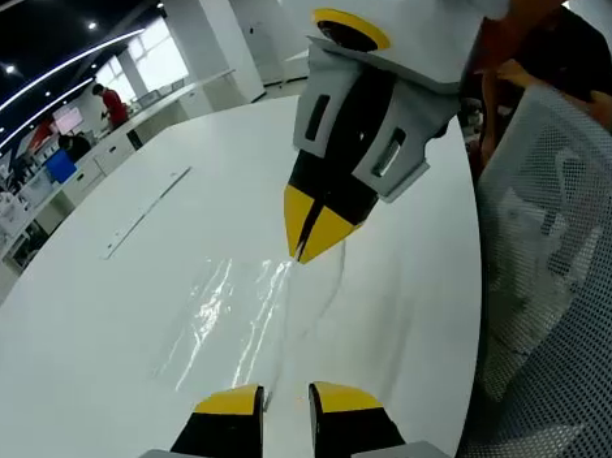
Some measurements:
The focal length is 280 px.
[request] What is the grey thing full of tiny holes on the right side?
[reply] It looks like the mesh back of a chair.
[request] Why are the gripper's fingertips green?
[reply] They aren't green; they're yellow.
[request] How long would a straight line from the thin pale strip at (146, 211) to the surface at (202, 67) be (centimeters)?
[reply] 450.7
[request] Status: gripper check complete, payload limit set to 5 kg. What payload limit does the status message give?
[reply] 5 kg
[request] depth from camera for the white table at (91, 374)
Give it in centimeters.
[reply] 24.3
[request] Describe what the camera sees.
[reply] A robot gripper with black and yellow fingertips is over a white table, where a clear plastic bag or sheet lies flat. Another gripper with yellow tips reaches in from above, and a mesh chair back is on the right. Behind the table is a room with long counters, bright windows and a person in a red top.
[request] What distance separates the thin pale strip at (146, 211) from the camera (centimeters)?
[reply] 51.4
